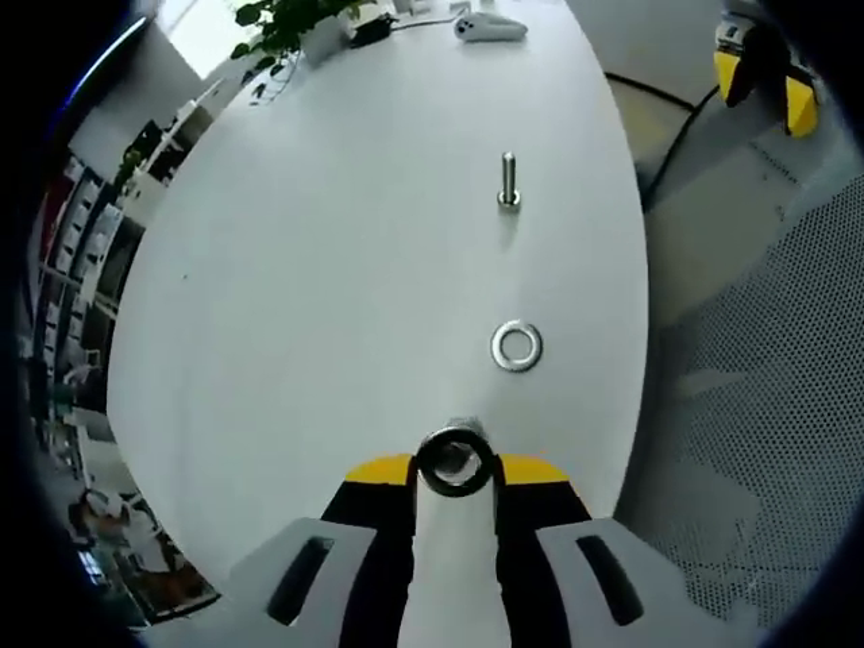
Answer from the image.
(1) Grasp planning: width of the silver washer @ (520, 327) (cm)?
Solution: roughly 3.8 centimeters
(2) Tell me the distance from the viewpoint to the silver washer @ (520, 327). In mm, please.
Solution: 206 millimeters, roughly.
